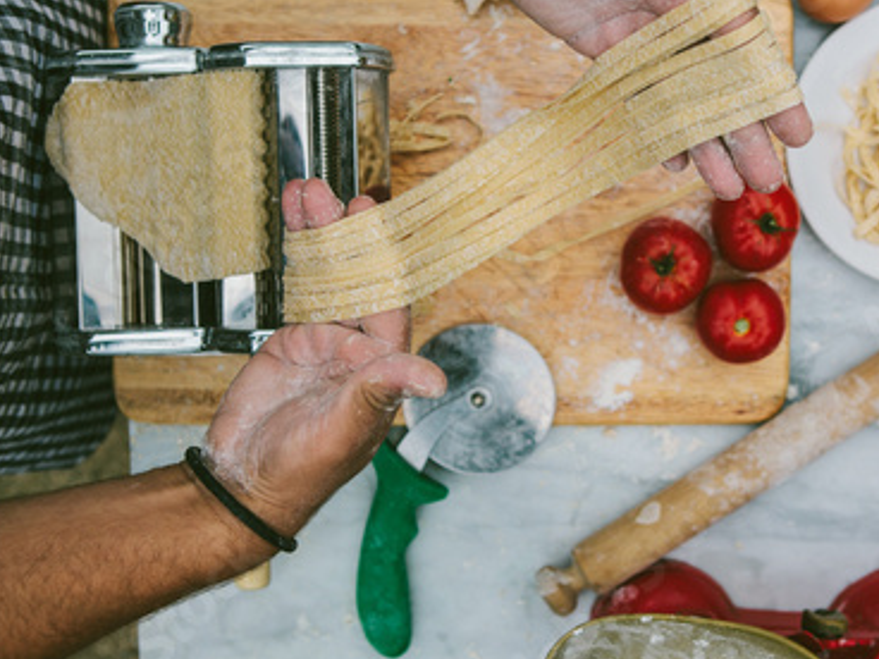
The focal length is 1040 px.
In camera coordinates, the stainless steel pasta maker has a depth of 57.8 cm.
Relative to the camera, the white plate sits at a depth of 71.3 cm.
By my estimate, the wooden rolling pin is 71.3 cm from the camera.
The direct distance between the pizza cutter @ (x=455, y=442) and the stainless steel pasta maker @ (x=297, y=149) works out to 23.8 cm.
By my estimate, the pizza cutter is 71.1 cm from the camera.
Ranking the surface at (x=557, y=526) and the flat pasta dough @ (x=548, y=158) by depth, the farther comes out as the surface at (x=557, y=526).
From where the picture was taken, the surface at (x=163, y=118) is about 59.8 cm away.
The distance from the camera to the surface at (x=648, y=56) is 58.4 cm.
